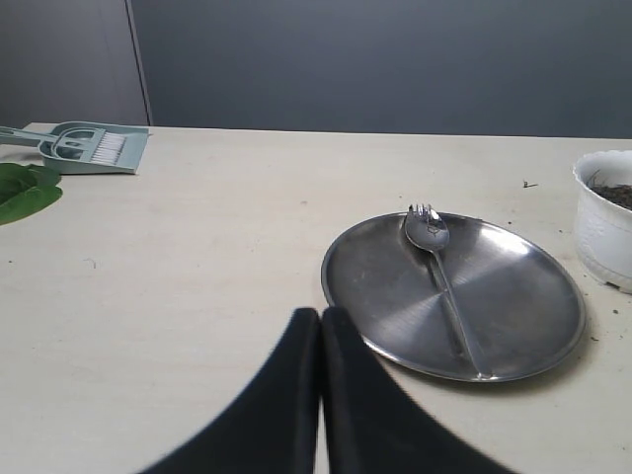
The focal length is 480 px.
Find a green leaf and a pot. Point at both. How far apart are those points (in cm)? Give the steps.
Green leaf: pixel (25, 193), depth ≈ 51.9 cm
Pot: pixel (604, 222), depth ≈ 38.3 cm
Gap across the image ≈ 53.3 cm
Depth gap = 51.9 − 38.3 = 13.6 cm
Total distance = √(gap across the image² + depth gap²) = √(53.3² + 13.6²) = 55.0 cm
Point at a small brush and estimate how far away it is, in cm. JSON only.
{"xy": [90, 148], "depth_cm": 59.5}
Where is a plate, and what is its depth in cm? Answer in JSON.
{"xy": [395, 297], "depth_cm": 39.9}
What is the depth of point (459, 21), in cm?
92.0
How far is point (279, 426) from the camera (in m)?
0.069
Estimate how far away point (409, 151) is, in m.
0.642
